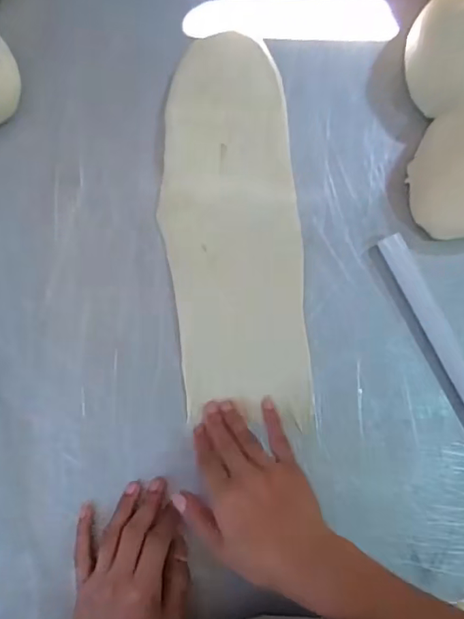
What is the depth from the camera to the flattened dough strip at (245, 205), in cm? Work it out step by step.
Opposite edges: (207, 37), (253, 418)
Physical size across the line of sight: about 34.1 cm
Size in the image = sqrt((253 - 207)^2 + (418 - 37)^2) = 384 px
Focal length: about 520 px
Distance from the camera = focal length * physical size / size in the image = 520 * 34.1 / 384 = 46.2 cm
